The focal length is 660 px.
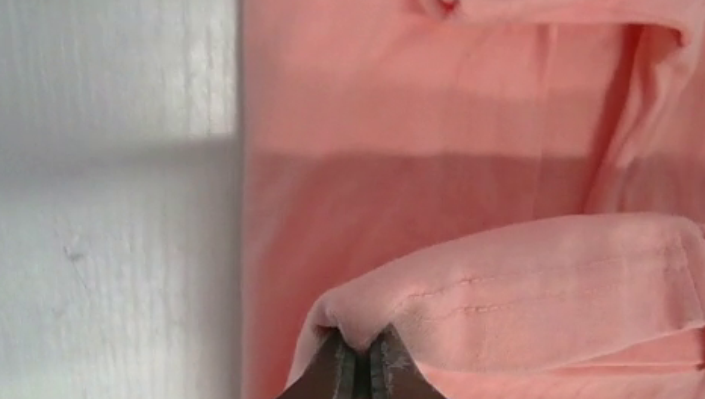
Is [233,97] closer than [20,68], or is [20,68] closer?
[20,68]

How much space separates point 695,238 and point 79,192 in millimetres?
180

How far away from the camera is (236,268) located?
210 mm

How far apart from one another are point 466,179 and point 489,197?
12 mm

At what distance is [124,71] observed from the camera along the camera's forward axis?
0.593ft

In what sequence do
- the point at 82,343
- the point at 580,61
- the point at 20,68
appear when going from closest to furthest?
1. the point at 20,68
2. the point at 82,343
3. the point at 580,61

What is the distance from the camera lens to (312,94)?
20.3cm

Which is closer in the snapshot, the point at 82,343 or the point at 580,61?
the point at 82,343

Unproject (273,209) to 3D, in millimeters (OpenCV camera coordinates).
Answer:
(-25, 3, 204)

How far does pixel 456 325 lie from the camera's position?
0.16 meters

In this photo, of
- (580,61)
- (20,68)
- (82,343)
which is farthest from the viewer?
(580,61)

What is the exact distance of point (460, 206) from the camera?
232 millimetres

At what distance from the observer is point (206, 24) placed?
18.6 cm

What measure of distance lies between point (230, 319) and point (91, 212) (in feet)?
0.18

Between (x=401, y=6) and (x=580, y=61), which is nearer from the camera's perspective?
(x=401, y=6)

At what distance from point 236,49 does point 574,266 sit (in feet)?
0.37

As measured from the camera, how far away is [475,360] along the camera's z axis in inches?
6.57

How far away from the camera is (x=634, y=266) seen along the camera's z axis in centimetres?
18.8

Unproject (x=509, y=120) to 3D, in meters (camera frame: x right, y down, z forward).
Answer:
(0.055, -0.028, 0.234)

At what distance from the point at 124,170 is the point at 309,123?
5.6 centimetres

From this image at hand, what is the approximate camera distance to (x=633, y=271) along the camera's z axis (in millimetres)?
188

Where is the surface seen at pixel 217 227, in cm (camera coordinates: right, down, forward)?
(-4.2, 0.9, 20.3)
